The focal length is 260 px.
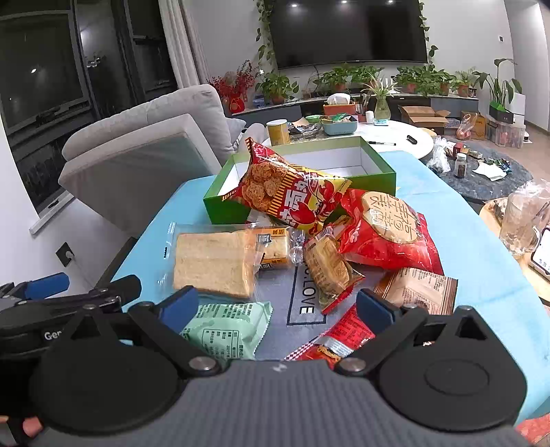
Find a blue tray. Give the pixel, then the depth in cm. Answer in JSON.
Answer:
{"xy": [339, 127], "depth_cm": 104.9}

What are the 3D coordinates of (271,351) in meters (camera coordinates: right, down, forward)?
(-0.006, 0.114, 0.219)

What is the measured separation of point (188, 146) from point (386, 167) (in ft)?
1.484

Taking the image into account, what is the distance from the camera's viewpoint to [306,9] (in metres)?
1.801

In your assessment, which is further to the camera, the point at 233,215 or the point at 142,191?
the point at 142,191

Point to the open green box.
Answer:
[378,174]

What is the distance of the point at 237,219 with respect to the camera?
0.373m

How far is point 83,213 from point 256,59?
213.5cm

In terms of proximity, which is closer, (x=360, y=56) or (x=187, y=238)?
(x=187, y=238)

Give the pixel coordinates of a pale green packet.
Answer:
[227,330]

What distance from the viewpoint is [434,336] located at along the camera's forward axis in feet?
0.240

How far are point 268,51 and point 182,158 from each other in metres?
2.206

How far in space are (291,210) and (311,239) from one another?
4.3 centimetres

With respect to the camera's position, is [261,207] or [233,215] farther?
[233,215]

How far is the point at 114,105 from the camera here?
1392mm

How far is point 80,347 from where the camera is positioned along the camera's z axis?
0.050 m

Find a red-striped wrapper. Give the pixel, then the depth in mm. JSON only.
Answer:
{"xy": [344, 335], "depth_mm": 189}

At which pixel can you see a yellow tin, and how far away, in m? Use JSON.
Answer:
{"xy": [278, 131], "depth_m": 0.994}

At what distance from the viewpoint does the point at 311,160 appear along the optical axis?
52.3 centimetres

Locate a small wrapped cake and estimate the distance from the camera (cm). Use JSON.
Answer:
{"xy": [275, 246], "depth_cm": 29.4}

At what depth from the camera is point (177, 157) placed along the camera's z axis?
1.965 feet

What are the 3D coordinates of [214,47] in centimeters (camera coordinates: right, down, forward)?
(-65.0, -186.7, 209.0)

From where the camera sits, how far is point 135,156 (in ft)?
1.897
